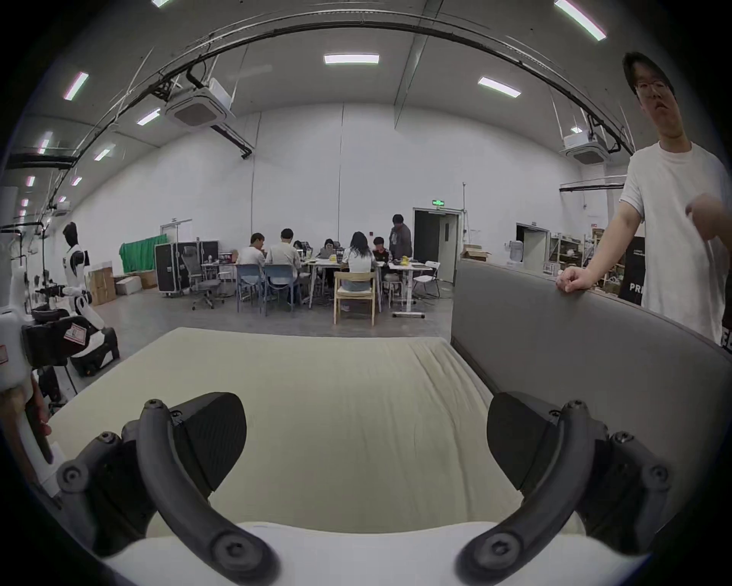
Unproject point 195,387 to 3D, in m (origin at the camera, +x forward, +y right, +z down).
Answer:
(0.703, -0.751, 0.414)

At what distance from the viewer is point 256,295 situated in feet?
13.627

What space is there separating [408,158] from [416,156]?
251 mm

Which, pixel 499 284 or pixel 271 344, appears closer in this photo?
pixel 499 284

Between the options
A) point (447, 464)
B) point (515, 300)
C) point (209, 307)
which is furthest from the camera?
point (209, 307)

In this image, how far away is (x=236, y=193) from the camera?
5.360 meters

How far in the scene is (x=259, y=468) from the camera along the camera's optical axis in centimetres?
42.7

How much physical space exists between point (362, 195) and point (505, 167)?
16.235 feet

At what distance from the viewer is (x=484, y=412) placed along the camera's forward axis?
656 millimetres

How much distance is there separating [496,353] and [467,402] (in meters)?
0.234

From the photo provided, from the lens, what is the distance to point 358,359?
1.080 meters

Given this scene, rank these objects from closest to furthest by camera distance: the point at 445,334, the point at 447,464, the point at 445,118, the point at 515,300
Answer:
the point at 447,464, the point at 515,300, the point at 445,334, the point at 445,118

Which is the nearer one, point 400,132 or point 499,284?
point 499,284

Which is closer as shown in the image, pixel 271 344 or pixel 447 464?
pixel 447 464

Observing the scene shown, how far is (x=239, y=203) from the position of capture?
5.435m

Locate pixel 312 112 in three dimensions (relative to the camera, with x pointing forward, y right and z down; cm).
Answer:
(489.6, -160.6, -542.5)

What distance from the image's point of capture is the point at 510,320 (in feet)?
2.283

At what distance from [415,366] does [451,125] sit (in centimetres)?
734.1

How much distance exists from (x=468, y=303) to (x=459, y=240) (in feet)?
18.545

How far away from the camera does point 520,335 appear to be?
631 mm

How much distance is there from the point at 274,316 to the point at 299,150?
4.946 meters

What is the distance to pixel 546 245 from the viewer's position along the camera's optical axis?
6.272 meters

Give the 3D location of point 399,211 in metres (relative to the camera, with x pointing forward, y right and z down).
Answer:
(5.707, 0.944, -2.286)
